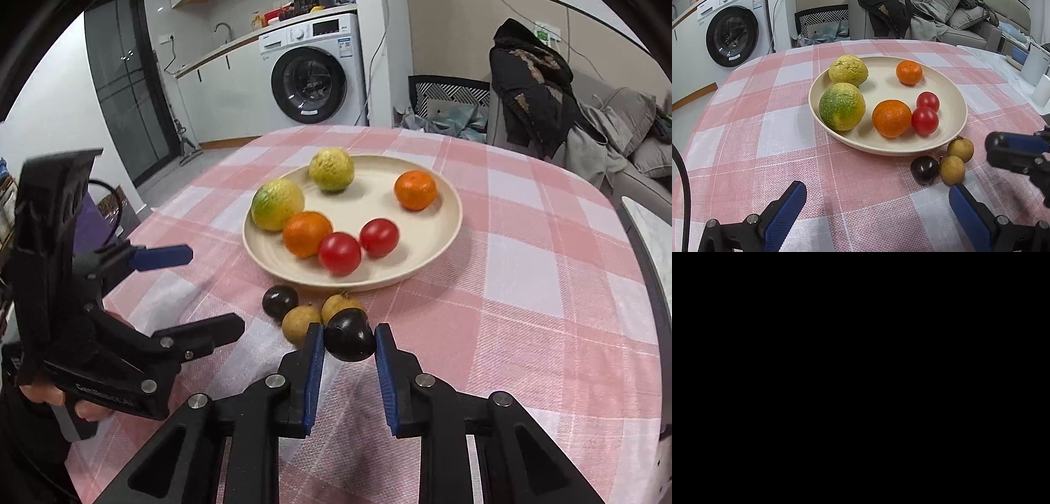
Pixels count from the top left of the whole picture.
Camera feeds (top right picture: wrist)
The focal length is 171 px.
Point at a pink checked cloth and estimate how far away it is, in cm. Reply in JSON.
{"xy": [771, 137], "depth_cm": 17.3}
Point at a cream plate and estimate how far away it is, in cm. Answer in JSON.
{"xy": [954, 92], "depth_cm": 21.7}
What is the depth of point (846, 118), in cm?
15.2
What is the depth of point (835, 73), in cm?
20.5
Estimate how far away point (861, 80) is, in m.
0.22
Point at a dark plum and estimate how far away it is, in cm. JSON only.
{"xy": [924, 169], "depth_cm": 13.7}
